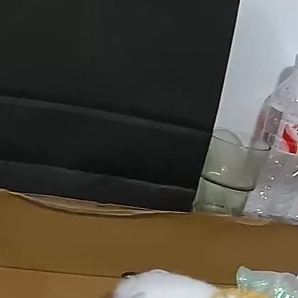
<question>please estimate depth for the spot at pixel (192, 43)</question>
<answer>It's 37.9 cm away.</answer>
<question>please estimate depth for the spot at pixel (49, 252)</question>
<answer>It's 32.4 cm away.</answer>
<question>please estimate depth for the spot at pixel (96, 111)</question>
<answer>It's 38.6 cm away.</answer>
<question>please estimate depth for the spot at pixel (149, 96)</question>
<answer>It's 38.8 cm away.</answer>
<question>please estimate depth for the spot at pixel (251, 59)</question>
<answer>It's 51.3 cm away.</answer>
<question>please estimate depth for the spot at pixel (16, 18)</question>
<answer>It's 34.9 cm away.</answer>
